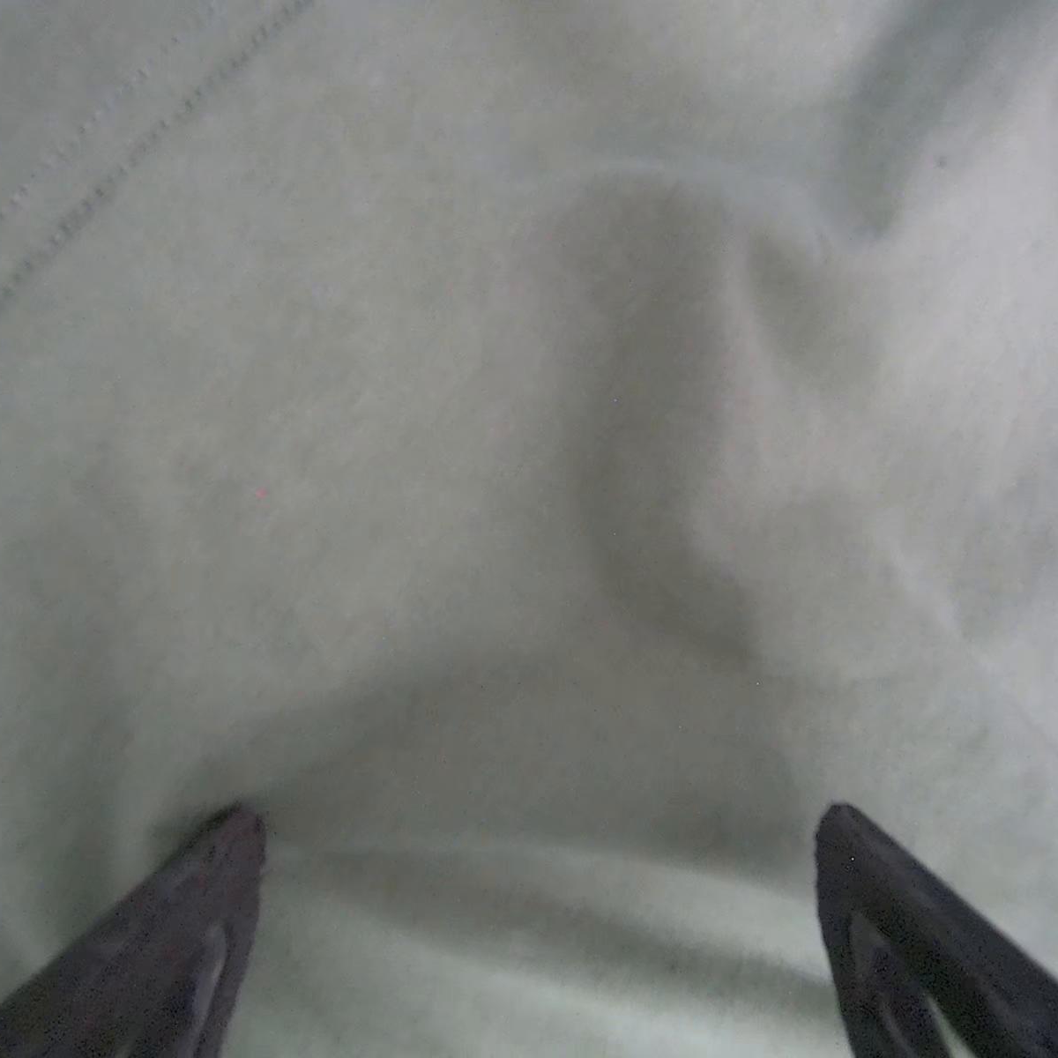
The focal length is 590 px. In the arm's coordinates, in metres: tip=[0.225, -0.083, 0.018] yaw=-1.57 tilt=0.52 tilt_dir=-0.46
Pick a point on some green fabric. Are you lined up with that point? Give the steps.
Green fabric: at (536, 438)
Going straight down, the gripper lands at: (500, 811)
Gap right in the picture: about 0.006 m
Gap up in the picture: about 0.063 m
Picture right, in the arm's axes = (cos(yaw), sin(yaw)) = (cos(-1.57), sin(-1.57)) = (0.001, -1.000)
Picture up, in the arm's axes = (-sin(yaw), cos(yaw)) = (1.000, 0.001)
Move = gap right * picture right + gap up * picture up = 0.006 * (0.001, -1.000) + 0.063 * (1.000, 0.001) = (0.063, -0.006) m
New position = tip + move = (0.225, -0.083) + (0.063, -0.006) = (0.288, -0.089) m
Length of the move = sqrt(0.063^2 + (-0.006)^2) = 0.063 m
Lined up (within 0.02 m)? 0.063 >= 0.02, so no
